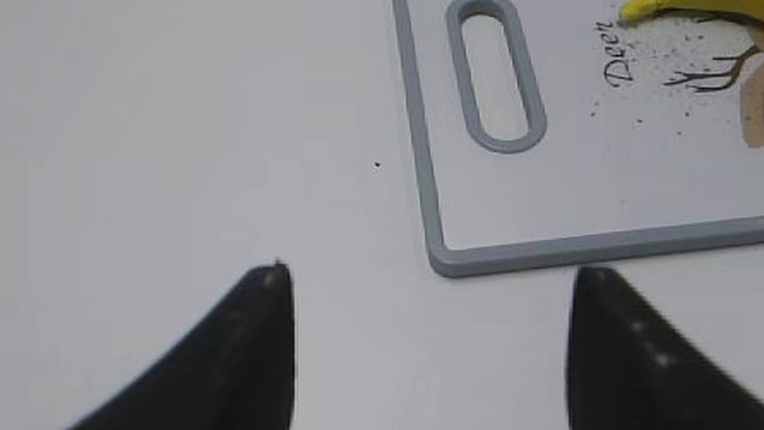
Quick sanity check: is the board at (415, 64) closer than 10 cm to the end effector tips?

no

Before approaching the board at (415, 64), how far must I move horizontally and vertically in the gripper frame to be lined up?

left: 0.3 cm, down: 5.7 cm

